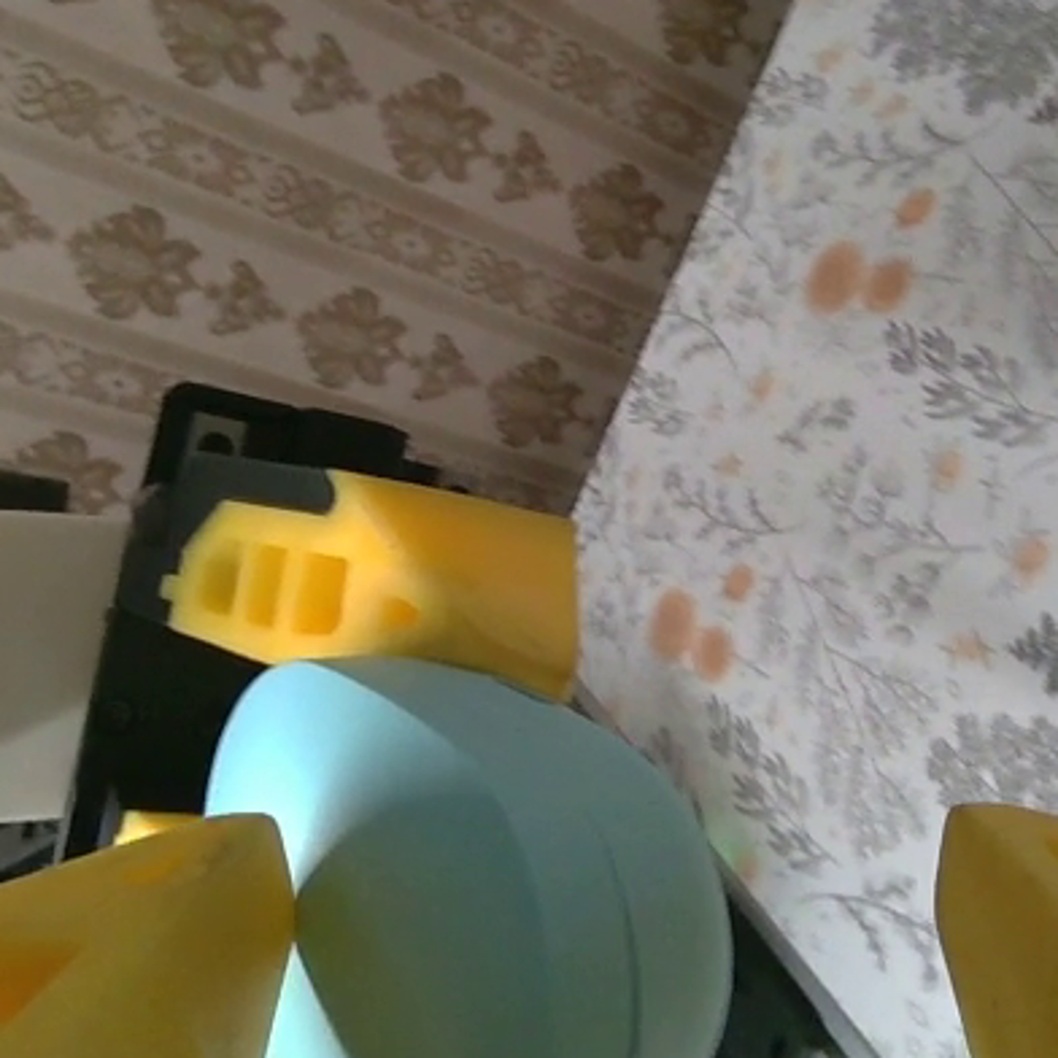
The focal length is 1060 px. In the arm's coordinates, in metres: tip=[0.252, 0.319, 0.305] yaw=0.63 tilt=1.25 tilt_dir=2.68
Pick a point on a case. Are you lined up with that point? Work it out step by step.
Case: at (462, 892)
Going straight down, the gripper lands at: (615, 856)
Error right in the image ≈ 0.001 m
Error up in the image ≈ -0.005 m
Image right, in the arm's axes = (cos(yaw), sin(yaw)) = (cos(0.63), sin(0.63)) = (0.808, 0.589)
Image up, in the arm's axes = (-sin(yaw), cos(yaw)) = (-0.589, 0.808)
Move = error right * image right + error up * image up = 0.001 * (0.808, 0.589) + (-0.005) * (-0.589, 0.808) = (0.004, -0.003) m
New position = tip + move = (0.252, 0.319) + (0.004, -0.003) = (0.256, 0.316) m
Length of the move = sqrt(0.004^2 + (-0.003)^2) = 0.005 m
Lined up (within 0.02 m)? 0.005 < 0.02, so yes
